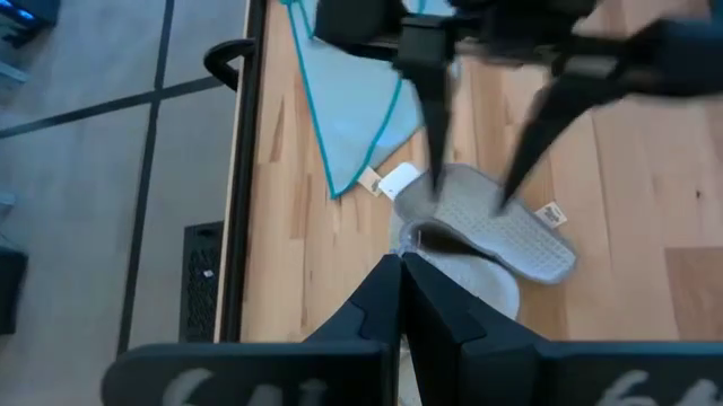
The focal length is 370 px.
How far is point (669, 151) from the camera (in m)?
0.357
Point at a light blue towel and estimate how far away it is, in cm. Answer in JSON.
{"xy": [363, 102], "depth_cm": 50.3}
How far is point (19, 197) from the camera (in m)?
2.312
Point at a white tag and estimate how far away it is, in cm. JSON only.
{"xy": [404, 173], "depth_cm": 45.5}
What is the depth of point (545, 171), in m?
0.397
